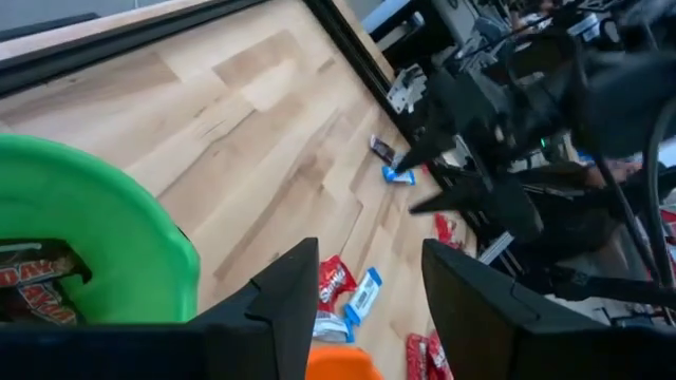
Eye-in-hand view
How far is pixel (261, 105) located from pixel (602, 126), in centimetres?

40.3

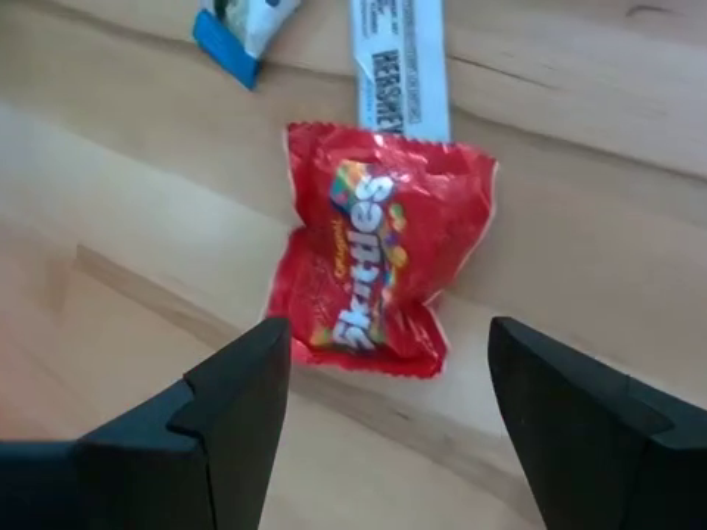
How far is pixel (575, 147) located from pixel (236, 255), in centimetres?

12.0

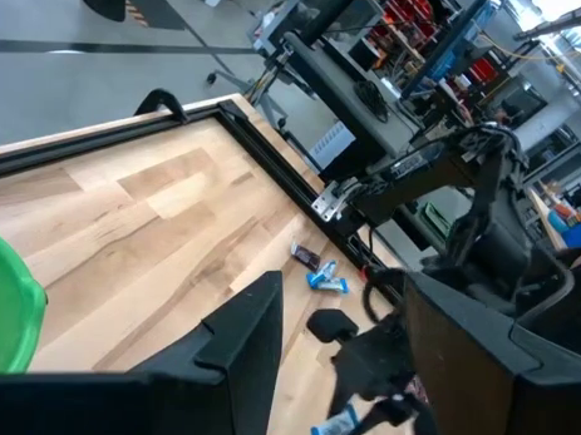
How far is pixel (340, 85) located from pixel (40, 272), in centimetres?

92.7

